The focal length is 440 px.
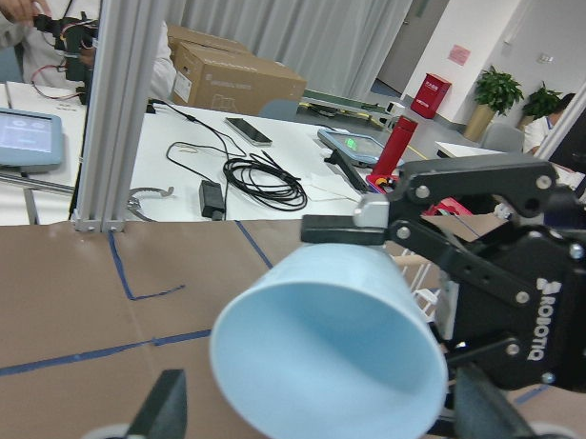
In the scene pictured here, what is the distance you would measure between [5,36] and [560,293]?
3.876 ft

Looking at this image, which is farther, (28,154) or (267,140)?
(267,140)

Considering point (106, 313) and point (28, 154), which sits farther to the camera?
point (28, 154)

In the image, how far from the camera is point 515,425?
0.364 feet

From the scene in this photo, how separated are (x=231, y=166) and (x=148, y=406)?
80.0 cm

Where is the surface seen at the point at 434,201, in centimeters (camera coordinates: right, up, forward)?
(6.4, 0.8, 20.2)

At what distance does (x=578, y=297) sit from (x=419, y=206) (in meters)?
0.083

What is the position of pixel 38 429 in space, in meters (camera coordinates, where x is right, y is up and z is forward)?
(-0.223, -0.184, 0.384)

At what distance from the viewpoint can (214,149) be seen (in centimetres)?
91.5

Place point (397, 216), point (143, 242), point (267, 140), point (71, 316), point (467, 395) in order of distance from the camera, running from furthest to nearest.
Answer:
point (267, 140)
point (143, 242)
point (71, 316)
point (397, 216)
point (467, 395)

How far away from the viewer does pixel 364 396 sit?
0.193m

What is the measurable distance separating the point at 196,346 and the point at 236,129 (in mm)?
602

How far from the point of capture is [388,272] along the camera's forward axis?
182 mm

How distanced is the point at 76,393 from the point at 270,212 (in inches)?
18.64

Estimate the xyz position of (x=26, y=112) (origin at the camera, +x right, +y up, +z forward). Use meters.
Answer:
(-0.490, 0.196, 0.808)

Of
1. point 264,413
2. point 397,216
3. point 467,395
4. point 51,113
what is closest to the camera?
point 467,395

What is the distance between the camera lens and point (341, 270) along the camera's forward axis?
163mm

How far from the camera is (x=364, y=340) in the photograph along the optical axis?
209 mm

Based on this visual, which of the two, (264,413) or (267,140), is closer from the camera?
(264,413)

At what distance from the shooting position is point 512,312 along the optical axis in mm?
207

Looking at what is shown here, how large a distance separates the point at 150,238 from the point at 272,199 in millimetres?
326

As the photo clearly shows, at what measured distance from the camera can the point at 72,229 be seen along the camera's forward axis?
557mm

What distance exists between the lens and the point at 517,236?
0.670ft
